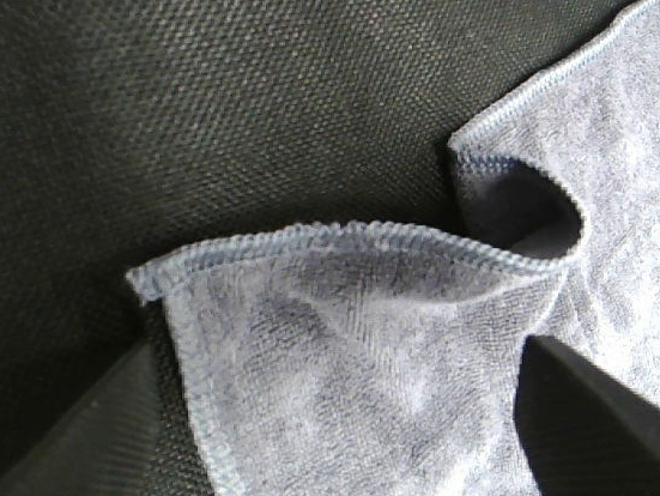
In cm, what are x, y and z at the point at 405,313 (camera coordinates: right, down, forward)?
(2.0, 1.7, 15.7)

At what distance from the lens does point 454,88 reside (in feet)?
0.527

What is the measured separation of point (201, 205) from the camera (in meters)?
0.126

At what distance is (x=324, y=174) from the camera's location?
5.60 inches

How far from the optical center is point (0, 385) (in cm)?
11.0

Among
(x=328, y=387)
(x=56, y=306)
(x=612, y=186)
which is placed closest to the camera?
(x=56, y=306)

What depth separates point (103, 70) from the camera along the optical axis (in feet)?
0.367

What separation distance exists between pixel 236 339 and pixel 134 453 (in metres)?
0.032

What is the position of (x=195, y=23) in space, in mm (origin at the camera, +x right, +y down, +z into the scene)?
(-27, -46, 119)

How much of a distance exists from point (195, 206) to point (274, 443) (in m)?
0.060

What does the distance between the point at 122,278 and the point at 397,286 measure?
0.066 meters

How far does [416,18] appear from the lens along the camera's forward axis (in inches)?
5.88

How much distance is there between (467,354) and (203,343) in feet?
0.269

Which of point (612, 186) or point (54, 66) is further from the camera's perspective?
point (612, 186)

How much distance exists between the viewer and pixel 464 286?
0.501 feet

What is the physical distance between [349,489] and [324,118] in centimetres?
9.5

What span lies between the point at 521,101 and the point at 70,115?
0.125m

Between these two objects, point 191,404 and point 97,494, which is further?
point 191,404

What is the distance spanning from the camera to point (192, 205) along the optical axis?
12.5cm

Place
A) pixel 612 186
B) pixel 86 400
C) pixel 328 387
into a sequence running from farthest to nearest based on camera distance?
pixel 612 186 → pixel 328 387 → pixel 86 400

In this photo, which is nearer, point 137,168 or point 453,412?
point 137,168

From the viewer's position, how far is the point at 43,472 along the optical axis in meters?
0.077

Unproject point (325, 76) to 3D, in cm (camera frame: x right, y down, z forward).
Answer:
(-0.1, -4.1, 13.8)
